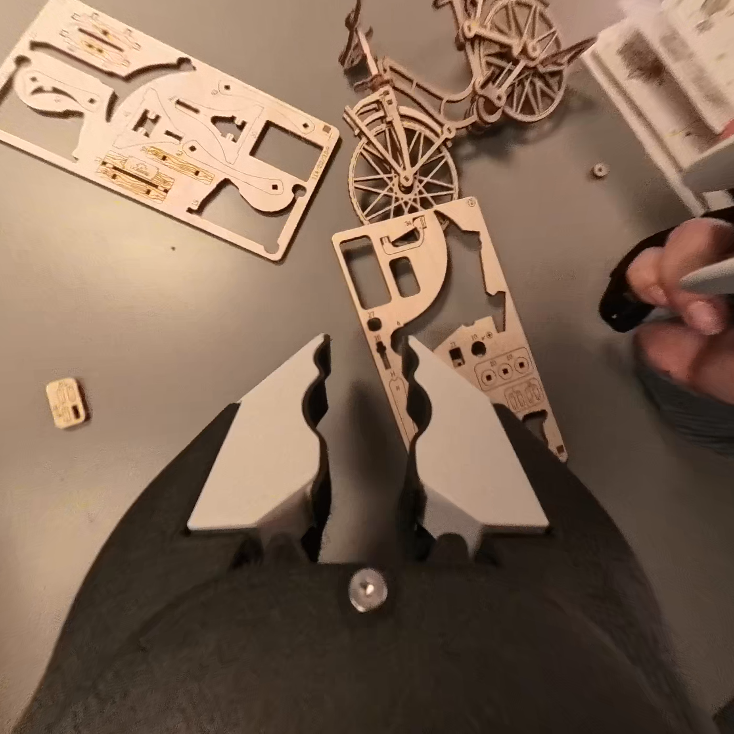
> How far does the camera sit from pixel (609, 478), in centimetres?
Approximately 19.2 centimetres.
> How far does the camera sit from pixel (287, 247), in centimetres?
Approximately 18.2 centimetres.
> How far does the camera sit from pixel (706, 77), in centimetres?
Approximately 22.5 centimetres.
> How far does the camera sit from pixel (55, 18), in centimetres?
Approximately 17.8 centimetres.
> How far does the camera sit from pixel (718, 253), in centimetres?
Approximately 12.7 centimetres.
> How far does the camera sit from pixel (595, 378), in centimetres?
Approximately 19.9 centimetres.
